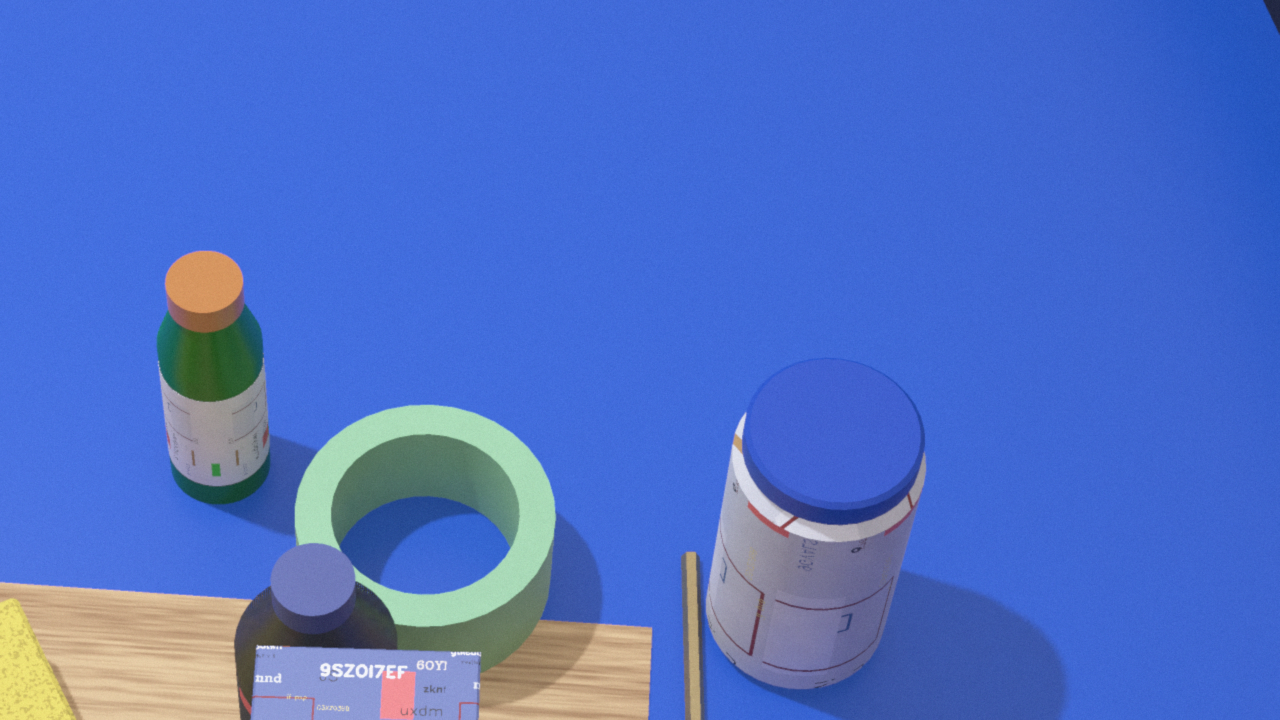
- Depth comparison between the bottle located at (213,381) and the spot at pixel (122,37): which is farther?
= spot at pixel (122,37)
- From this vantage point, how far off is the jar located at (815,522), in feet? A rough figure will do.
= 4
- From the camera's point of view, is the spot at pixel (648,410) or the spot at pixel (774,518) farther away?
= spot at pixel (648,410)
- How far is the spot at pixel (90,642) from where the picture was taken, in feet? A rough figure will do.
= 4
